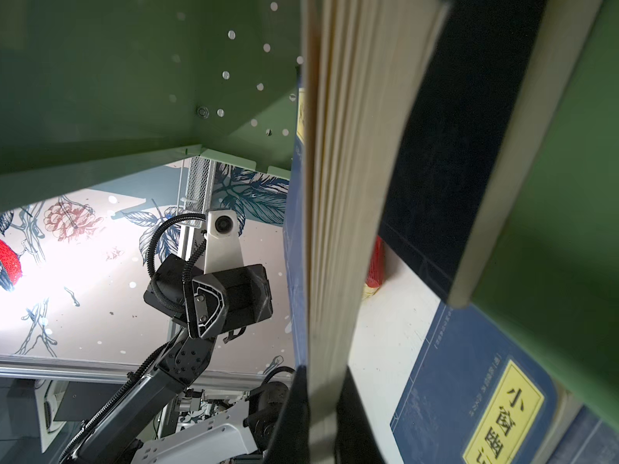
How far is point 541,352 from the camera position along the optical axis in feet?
0.22

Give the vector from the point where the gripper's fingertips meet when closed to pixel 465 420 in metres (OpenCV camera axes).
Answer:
(0.127, 0.098, 0.118)

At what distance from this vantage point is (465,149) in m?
0.09

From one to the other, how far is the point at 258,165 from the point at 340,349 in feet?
0.71

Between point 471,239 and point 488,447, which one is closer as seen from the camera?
point 471,239

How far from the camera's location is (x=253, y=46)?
22.9 centimetres

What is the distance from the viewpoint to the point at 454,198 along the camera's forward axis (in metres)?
0.09

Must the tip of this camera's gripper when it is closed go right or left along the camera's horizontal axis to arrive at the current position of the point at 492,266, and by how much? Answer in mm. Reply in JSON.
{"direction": "right", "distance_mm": 58}

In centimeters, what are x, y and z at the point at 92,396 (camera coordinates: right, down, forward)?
(-64.6, 46.1, 82.4)

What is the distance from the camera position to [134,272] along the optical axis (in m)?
0.69

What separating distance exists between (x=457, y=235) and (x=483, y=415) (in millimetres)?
189

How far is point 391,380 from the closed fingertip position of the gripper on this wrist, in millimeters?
297

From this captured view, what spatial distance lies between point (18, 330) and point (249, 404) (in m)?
0.67

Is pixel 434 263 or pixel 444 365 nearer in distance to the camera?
pixel 434 263

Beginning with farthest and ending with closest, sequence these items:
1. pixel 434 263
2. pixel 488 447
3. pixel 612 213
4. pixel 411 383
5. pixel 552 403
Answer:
pixel 411 383, pixel 488 447, pixel 552 403, pixel 434 263, pixel 612 213

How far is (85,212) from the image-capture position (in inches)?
24.85

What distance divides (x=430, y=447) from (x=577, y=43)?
0.986 ft

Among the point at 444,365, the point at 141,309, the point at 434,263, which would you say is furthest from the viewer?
the point at 141,309

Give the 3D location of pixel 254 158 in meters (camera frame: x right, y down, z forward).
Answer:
(-0.052, -0.066, 0.253)

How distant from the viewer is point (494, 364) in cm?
19.6

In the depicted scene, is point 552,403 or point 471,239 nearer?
point 471,239

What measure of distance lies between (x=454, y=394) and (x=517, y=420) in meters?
0.06

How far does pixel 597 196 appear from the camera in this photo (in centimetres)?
6.0

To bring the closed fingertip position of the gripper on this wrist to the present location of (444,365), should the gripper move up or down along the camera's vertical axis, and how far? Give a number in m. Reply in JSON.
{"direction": "down", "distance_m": 0.071}

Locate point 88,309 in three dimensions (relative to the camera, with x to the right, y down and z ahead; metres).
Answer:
(-0.569, 0.188, 0.708)

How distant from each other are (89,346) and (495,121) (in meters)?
0.98

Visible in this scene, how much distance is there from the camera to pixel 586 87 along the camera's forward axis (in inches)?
2.60
